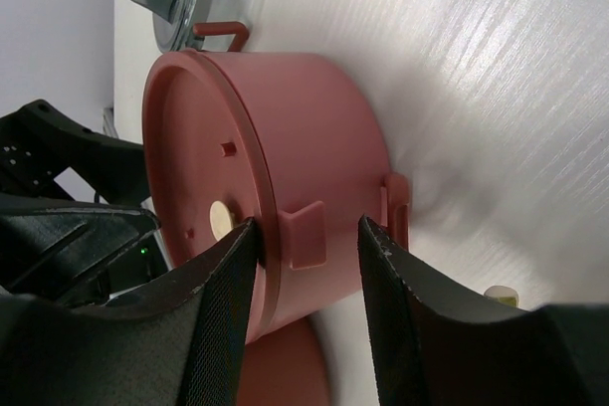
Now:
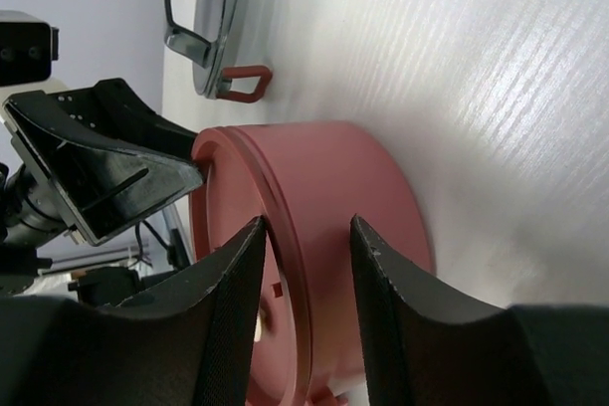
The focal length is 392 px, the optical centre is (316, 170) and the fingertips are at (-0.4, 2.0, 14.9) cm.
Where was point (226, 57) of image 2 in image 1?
[197, 11]
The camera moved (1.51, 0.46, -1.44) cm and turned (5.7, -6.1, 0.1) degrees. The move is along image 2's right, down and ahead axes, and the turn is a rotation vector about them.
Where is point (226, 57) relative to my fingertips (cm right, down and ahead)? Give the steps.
Match in image 1: (197, 11)
Lens distortion: small
Without the rotation = (197, 11) rotated by (-5.7, 6.1, -0.1) degrees = (244, 58)
Parallax in x = 244 - 226 = 18 px
Pixels from centre = 244 - 316 = -72 px
Depth = (focal length * move right - pixels from centre * move ahead) / parallax = (392 * 1.51 - (-72) * (-1.44)) / 18 = (591.92 - 103.68) / 18 = 488.24 / 18 = 27.1 cm
Right of the camera = (x - centre x) * depth / focal length = (226 - 316) * 27.1 / 392 = -6.2 cm
Down from the camera = (y - centre y) * depth / focal length = (57 - 170) * 27.1 / 392 = -7.8 cm
From the fingertips = (right, down, depth) - fingertips = (-6.2, -7.8, 27.1) - (-0.4, 2.0, 14.9) = (-5.8, -9.8, 12.2) cm
Is that point where the fingertips would close? no
